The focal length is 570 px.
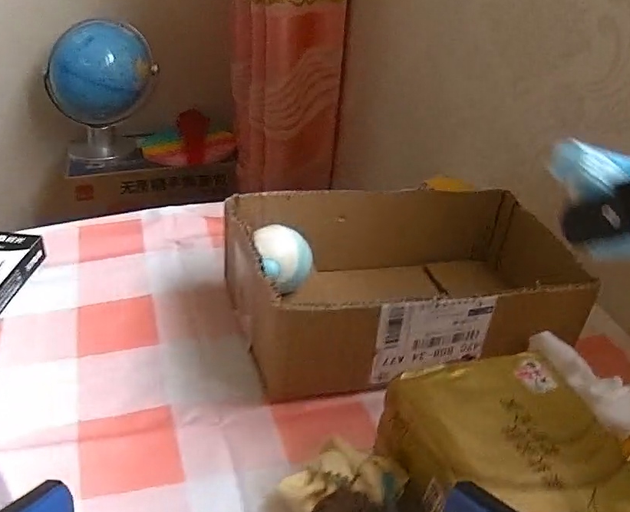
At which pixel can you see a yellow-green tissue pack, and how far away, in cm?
(520, 442), 23.4 cm

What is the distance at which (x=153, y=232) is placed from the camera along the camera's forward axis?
473 mm

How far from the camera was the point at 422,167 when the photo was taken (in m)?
0.735

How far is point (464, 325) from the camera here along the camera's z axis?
32.6cm

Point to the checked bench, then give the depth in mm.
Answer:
(129,388), 322 mm

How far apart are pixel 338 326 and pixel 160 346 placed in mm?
129

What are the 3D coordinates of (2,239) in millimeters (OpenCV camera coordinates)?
(-253, -21, 420)

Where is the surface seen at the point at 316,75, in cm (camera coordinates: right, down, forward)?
(0.7, -29.7, 90.6)

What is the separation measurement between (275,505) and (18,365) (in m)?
0.193

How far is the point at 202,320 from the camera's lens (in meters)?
0.382

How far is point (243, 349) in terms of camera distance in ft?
1.185

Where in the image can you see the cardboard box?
(409, 289)

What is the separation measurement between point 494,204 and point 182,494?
0.331 m

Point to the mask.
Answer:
[605, 173]

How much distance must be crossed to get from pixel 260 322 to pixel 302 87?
0.660 metres

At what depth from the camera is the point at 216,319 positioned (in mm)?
386

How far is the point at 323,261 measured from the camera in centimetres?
43.0

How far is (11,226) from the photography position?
123.3 centimetres

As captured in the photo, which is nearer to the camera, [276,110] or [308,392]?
[308,392]

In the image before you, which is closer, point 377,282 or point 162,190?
point 377,282

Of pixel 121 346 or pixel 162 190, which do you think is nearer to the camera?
pixel 121 346
